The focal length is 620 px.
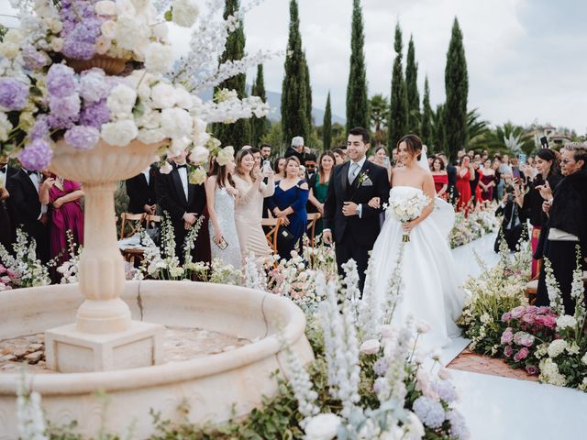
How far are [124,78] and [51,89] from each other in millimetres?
324

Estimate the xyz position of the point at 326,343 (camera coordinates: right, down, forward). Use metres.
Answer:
(0.13, 0.48, 2.41)

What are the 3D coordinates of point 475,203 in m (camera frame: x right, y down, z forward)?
(5.30, -0.47, 17.94)

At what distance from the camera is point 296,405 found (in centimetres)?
249

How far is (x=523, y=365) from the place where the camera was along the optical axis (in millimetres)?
5496

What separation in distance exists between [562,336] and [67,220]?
509cm

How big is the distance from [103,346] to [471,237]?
12.9 metres

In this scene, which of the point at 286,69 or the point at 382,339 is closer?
the point at 382,339

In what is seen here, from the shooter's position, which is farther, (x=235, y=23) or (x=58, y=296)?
(x=58, y=296)

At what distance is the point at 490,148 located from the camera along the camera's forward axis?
41469 millimetres

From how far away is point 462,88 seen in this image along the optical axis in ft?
103

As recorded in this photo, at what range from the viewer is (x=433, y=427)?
2.73m

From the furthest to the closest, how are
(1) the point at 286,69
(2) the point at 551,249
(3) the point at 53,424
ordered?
1. (1) the point at 286,69
2. (2) the point at 551,249
3. (3) the point at 53,424

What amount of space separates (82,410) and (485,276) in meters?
5.77

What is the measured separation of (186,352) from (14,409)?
1.11 meters

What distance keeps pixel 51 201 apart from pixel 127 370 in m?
5.00

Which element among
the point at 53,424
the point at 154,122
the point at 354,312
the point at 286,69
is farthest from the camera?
the point at 286,69

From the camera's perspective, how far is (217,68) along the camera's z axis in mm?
2893

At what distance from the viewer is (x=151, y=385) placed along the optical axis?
2.18 m

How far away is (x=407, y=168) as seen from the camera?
6.82 m

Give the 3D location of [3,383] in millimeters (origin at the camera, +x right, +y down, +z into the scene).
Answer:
(-971, 547, 2061)

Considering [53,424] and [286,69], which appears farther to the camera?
[286,69]

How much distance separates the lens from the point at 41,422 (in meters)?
1.81
